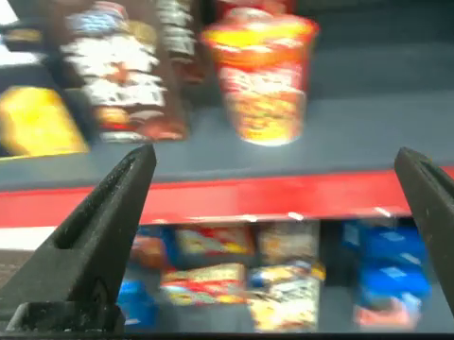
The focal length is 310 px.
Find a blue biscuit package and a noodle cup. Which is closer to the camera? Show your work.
Blue biscuit package: at (135, 302), depth ≈ 59.1 cm
Noodle cup: at (260, 48), depth ≈ 24.5 cm
Depths: 24.5 < 59.1
Closer: noodle cup
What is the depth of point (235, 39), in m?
0.264
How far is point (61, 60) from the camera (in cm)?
30.3
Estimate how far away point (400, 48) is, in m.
0.474
